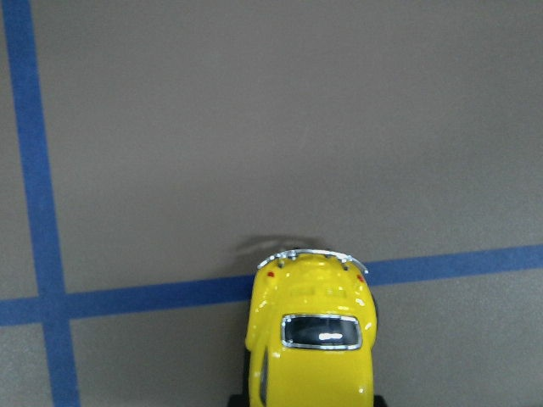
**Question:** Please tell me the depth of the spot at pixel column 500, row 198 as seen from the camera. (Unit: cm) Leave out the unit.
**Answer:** 16.2

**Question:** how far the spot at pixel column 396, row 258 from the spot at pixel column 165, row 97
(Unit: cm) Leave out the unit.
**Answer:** 11.2

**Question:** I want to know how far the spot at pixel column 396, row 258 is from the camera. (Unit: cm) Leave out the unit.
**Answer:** 16.0

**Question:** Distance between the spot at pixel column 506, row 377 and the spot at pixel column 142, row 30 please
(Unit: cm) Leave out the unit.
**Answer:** 20.5

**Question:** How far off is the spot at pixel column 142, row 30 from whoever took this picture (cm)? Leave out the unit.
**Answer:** 14.8

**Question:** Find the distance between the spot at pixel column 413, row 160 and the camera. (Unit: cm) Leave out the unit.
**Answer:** 15.9

